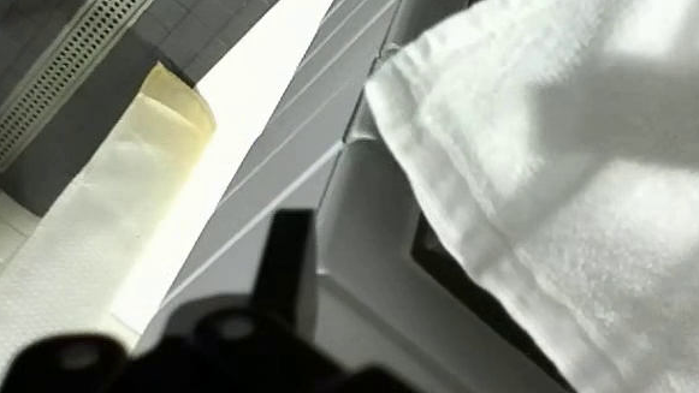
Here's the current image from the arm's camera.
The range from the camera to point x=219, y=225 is 16.1 inches.
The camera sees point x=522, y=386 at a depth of 11.6 inches.
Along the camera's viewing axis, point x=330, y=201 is 11.3 inches out.
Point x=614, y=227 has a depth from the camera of 9.2 inches.
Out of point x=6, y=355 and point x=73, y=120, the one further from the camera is point x=73, y=120.
